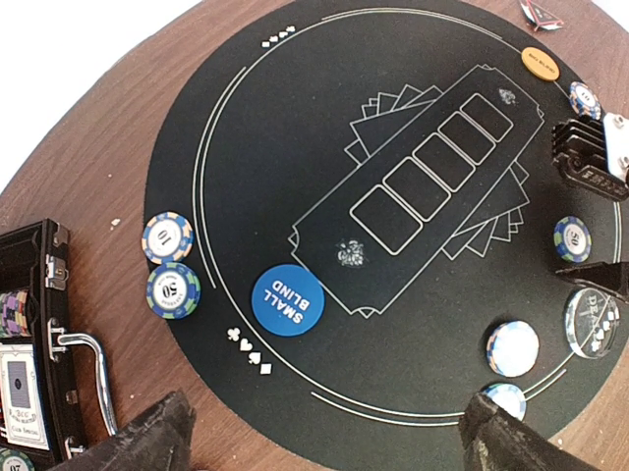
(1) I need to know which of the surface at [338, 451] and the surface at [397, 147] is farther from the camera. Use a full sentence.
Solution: Ranking the surface at [338, 451] and the surface at [397, 147] by depth, the farther comes out as the surface at [397, 147].
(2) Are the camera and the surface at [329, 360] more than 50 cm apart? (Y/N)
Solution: N
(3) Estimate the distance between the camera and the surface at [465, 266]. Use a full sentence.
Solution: Seen from the camera, the surface at [465, 266] lies at a depth of 22.6 cm.
